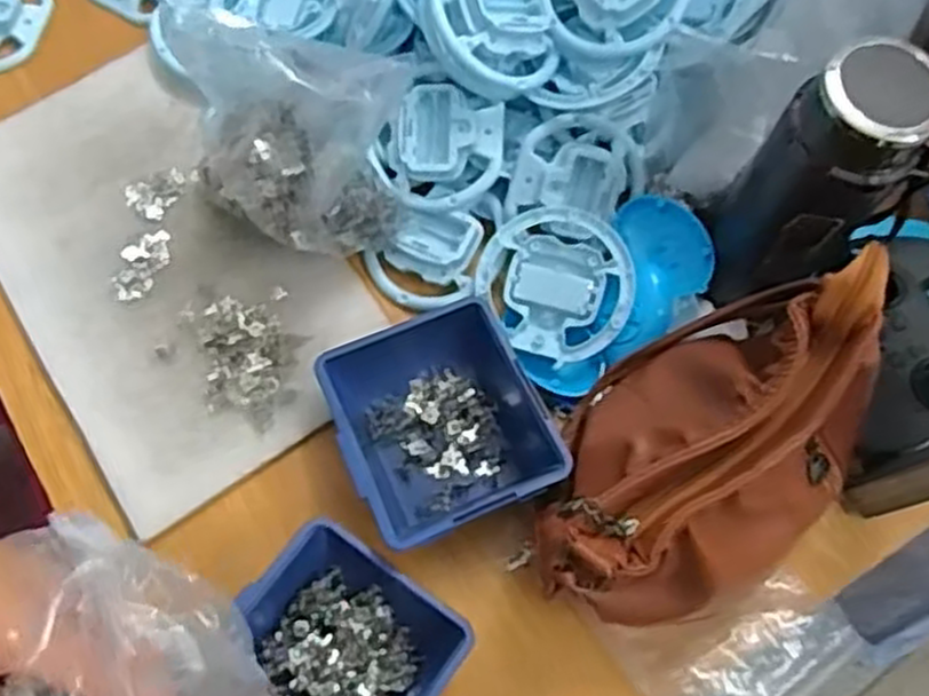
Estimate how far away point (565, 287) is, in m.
0.595
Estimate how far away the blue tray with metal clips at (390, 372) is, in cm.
57.1
